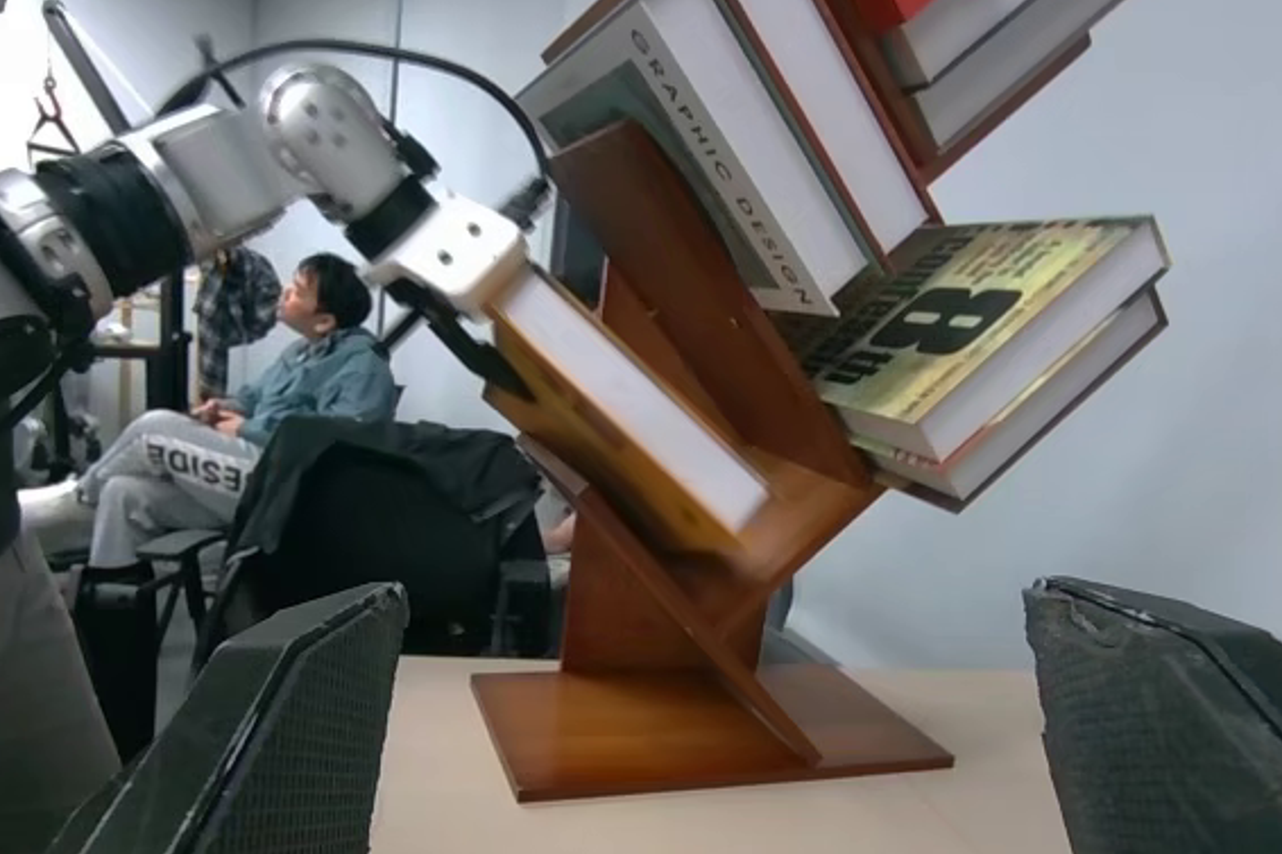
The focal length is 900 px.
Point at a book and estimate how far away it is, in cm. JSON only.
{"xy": [988, 302], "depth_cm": 44.9}
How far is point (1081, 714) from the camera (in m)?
0.089
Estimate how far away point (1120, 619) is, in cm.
8.2
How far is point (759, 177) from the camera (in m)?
0.370
